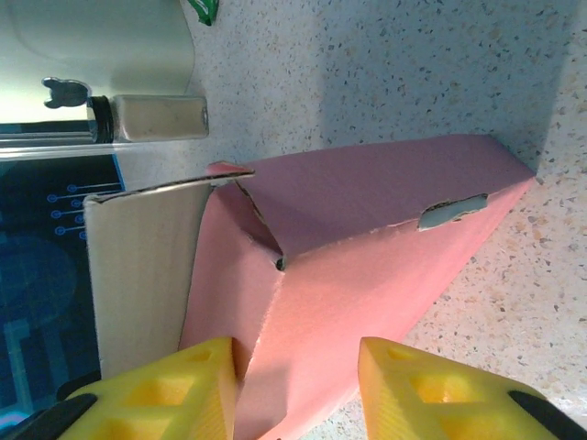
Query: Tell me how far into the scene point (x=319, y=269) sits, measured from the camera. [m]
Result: 0.078 m
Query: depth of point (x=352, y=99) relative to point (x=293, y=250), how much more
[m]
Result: 0.143 m
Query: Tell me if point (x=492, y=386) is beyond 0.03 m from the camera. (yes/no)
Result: yes
